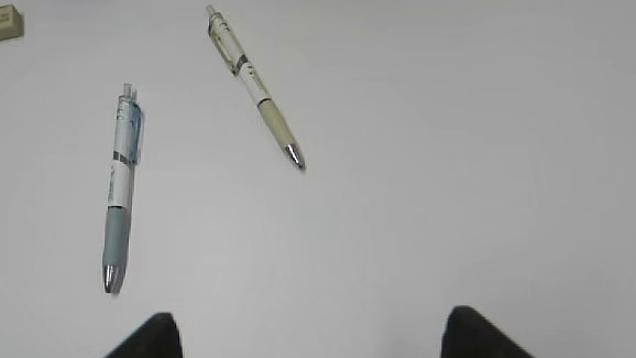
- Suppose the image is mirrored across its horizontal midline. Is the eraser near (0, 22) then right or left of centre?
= left
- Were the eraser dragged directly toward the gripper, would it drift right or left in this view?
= right
